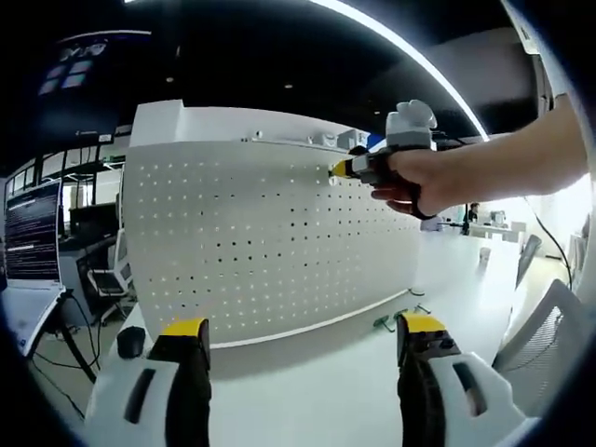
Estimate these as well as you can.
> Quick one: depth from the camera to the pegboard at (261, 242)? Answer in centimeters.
32.6 cm
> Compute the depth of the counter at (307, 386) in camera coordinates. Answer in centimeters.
22.9 cm
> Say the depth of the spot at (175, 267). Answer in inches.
10.5 in
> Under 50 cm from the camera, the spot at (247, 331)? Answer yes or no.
yes
